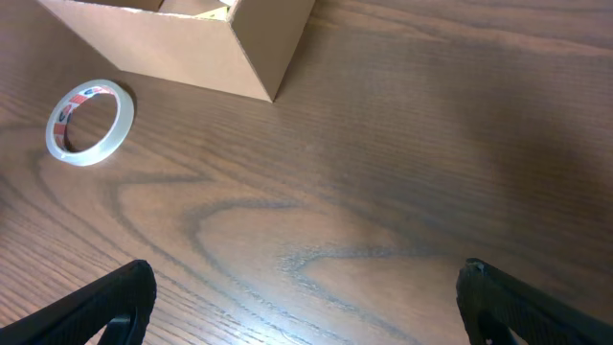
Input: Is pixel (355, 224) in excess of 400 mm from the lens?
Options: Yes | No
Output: No
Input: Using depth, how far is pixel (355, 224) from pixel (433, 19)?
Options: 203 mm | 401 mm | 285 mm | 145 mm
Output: 203 mm
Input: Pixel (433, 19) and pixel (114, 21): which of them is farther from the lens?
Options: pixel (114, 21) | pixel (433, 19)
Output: pixel (433, 19)
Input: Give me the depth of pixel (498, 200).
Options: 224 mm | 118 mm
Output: 224 mm
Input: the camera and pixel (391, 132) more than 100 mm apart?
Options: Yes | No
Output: Yes
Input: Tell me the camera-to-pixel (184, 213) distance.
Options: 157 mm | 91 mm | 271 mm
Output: 271 mm
